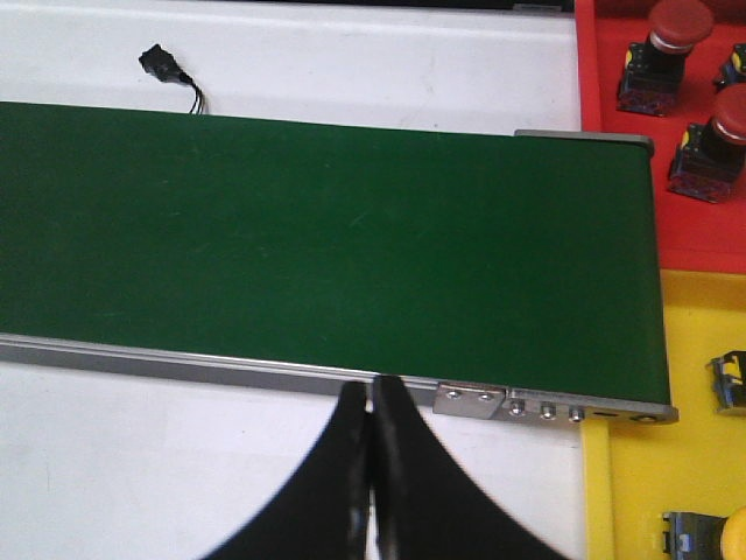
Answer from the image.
Prompt: Suppose someone insists the red button located at <682, 22> is not farther from the camera than the yellow button located at <734, 531>. Are they right or wrong?
Response: wrong

Prompt: Which way, left or right, is the correct direction to pan the camera to centre the red button located at <682, 22>?
Response: right

Prompt: To hide the part of the red tray located at <701, 233>, which half of the photo should you cover, the left or right?
Response: right

